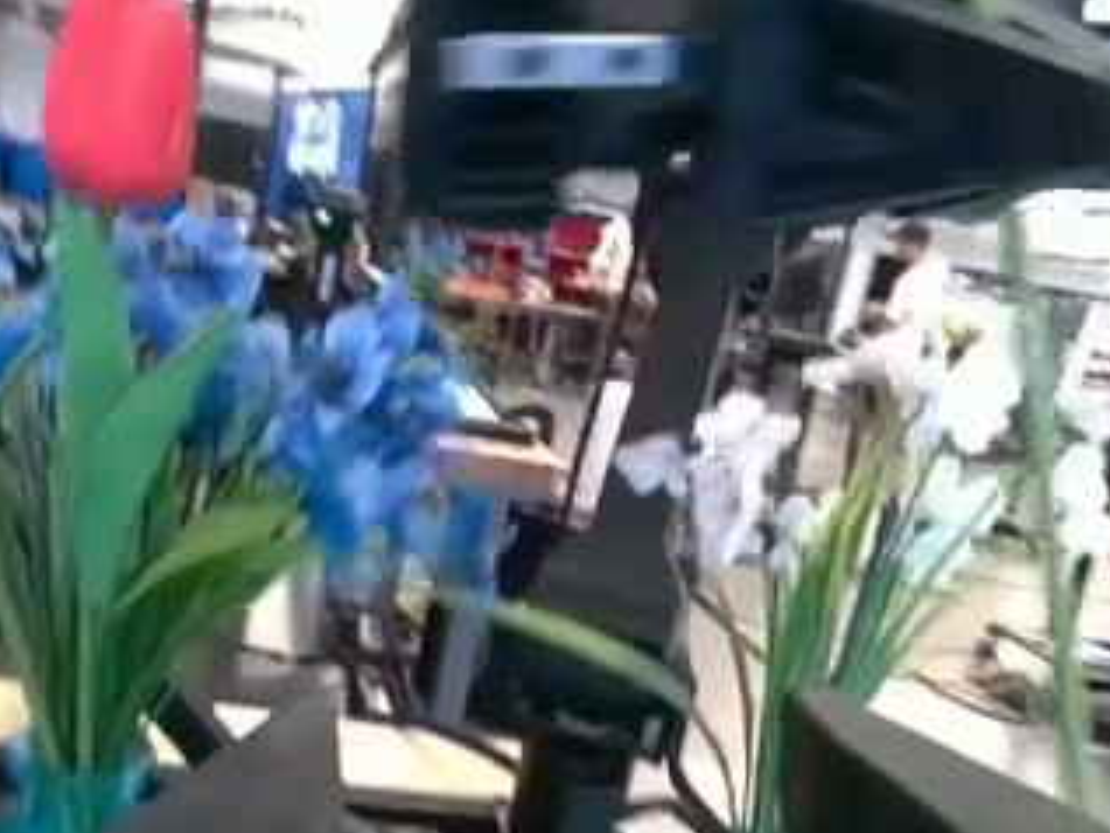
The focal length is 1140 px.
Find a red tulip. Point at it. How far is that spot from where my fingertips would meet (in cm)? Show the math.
Where the fingertips would meet: at (545, 755), depth ~ 10.9 cm
Red tulip: at (124, 64), depth ~ 22.8 cm
Forward = object depth - fingertip depth = 22.8 - 10.9 = 11.9 cm
Right of the fingertips ~ -7.3 cm
Down from the fingertips ~ -11.9 cm
Total distance = sqrt(forward**2 + right**2 + down**2) = sqrt(11.9**2 + (-7.3)**2 + (-11.9)**2) = 18.3 cm
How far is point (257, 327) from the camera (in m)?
0.30
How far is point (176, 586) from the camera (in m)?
0.32
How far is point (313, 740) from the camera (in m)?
0.09
